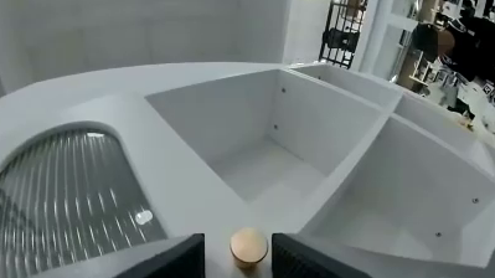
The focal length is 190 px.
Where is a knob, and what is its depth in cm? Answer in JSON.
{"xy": [248, 247], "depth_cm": 10.0}
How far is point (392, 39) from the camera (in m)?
3.10
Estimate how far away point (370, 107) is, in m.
0.38
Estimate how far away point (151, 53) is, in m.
3.82
